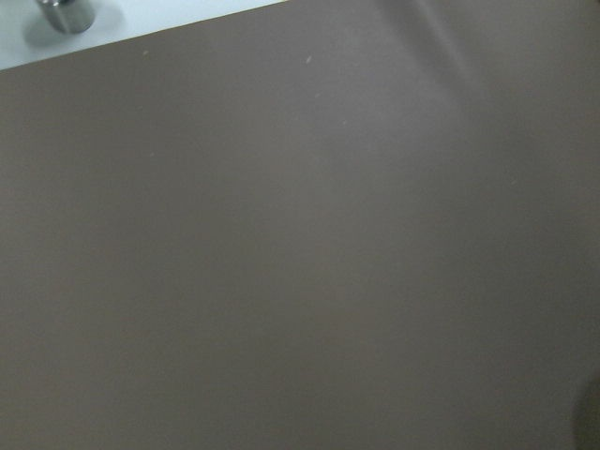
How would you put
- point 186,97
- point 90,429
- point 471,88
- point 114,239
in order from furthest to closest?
point 471,88 → point 186,97 → point 114,239 → point 90,429

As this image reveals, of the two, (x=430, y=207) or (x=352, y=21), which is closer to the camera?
(x=430, y=207)

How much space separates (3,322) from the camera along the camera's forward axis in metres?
0.344

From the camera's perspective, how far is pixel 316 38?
1.477 ft

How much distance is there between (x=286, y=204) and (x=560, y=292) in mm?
275

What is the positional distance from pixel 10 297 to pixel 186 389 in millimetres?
160

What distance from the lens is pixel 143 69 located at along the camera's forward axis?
1.374 feet

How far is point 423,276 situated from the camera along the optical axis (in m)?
0.399

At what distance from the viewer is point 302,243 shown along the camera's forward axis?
1.294ft

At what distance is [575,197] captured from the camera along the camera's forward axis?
0.445 meters

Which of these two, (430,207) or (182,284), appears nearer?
(182,284)

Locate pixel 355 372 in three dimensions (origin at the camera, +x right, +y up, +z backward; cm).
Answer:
(4.7, -12.3, -37.1)

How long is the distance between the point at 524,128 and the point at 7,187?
496 millimetres

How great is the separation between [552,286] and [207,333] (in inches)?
12.81

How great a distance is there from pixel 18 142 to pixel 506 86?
1.579ft

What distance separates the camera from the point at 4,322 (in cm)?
34.4

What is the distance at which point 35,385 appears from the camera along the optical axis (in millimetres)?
336

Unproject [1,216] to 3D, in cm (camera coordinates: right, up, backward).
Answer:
(-25.2, 1.0, -36.6)

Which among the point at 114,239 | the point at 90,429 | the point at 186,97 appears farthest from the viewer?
the point at 186,97

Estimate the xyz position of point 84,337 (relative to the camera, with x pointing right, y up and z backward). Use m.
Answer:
(-0.173, -0.088, -0.350)

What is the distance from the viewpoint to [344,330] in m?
0.379

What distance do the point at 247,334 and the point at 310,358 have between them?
0.057 meters

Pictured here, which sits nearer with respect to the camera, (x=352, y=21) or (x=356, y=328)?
(x=356, y=328)
